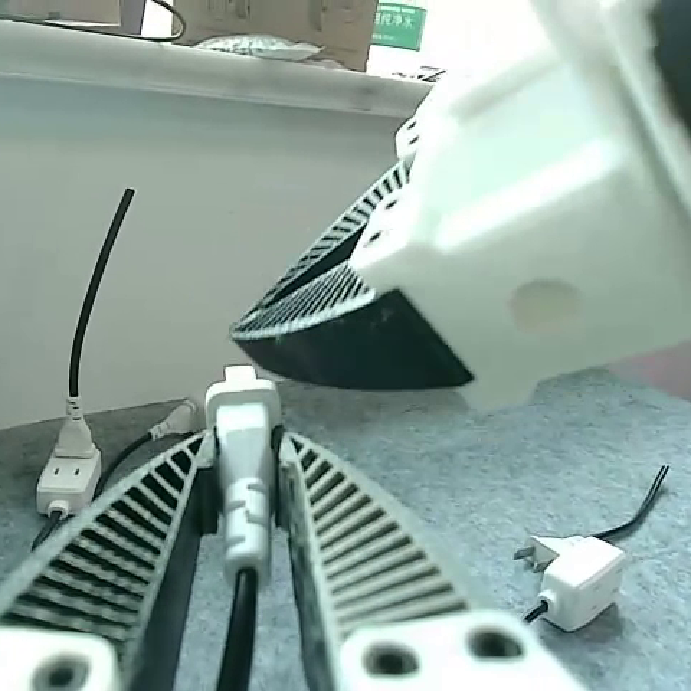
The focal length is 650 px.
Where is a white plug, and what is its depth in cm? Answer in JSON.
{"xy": [582, 582], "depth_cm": 31.0}
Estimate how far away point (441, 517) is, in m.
0.400
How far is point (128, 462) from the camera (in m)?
0.434
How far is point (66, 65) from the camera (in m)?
0.398
